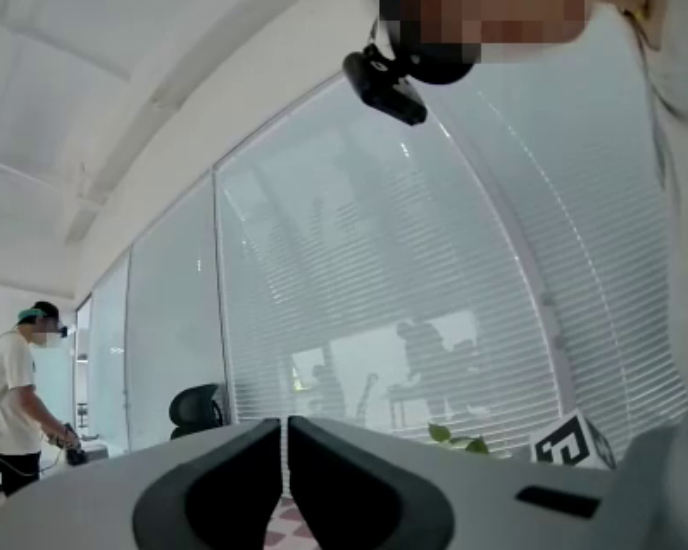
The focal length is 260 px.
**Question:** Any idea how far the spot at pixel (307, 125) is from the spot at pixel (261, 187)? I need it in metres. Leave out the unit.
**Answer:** 0.365

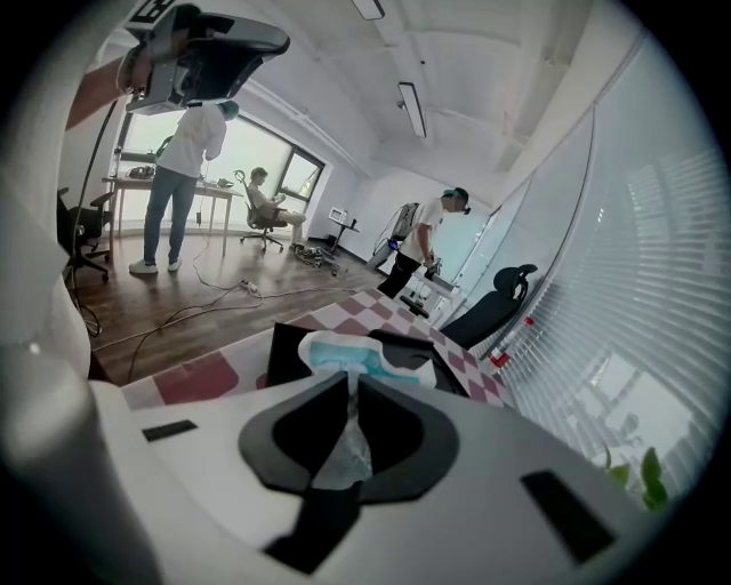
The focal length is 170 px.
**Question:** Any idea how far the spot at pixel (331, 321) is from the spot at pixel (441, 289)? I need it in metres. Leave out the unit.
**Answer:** 1.455

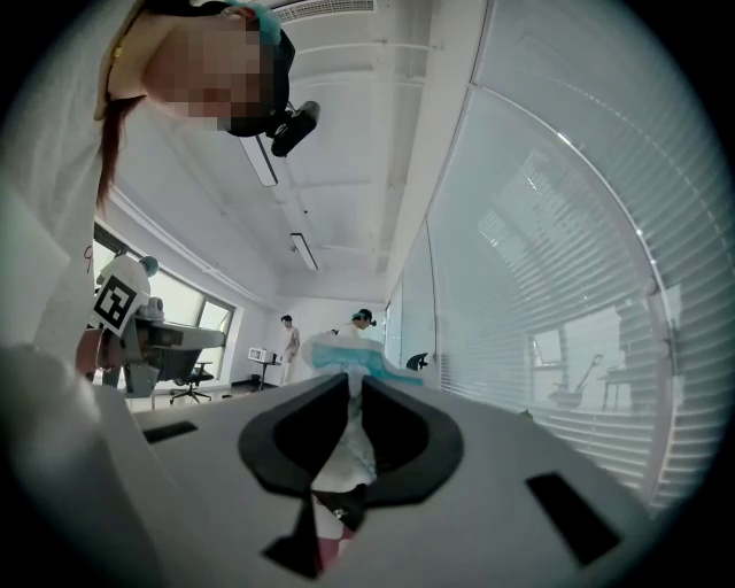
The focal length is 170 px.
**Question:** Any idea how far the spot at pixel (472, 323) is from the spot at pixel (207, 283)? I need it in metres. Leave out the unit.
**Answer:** 3.888

